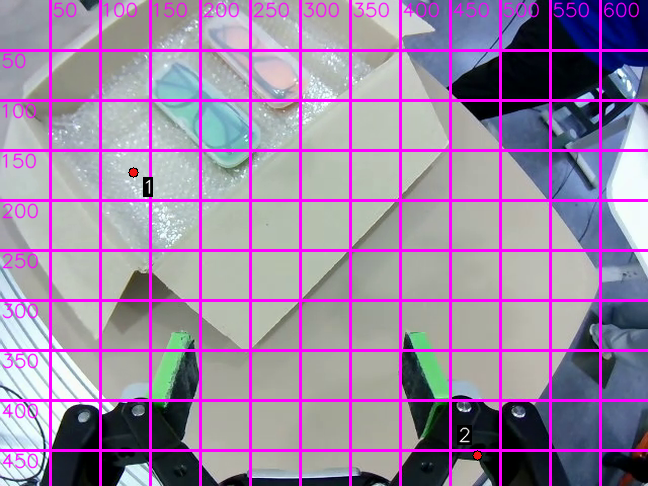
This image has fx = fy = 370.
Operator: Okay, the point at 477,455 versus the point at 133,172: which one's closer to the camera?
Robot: The point at 477,455
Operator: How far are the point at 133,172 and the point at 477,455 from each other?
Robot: 416mm
